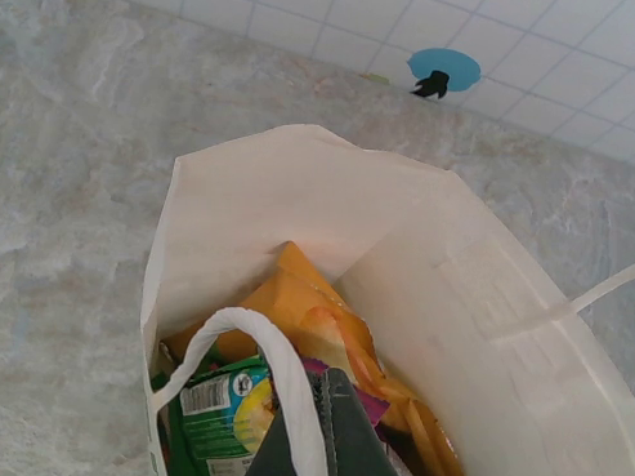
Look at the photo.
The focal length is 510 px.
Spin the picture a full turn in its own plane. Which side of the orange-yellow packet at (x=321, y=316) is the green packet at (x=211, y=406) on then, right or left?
left

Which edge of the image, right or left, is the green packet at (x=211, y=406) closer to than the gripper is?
left

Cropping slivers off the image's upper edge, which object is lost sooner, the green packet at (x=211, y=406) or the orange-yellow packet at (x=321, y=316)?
the orange-yellow packet

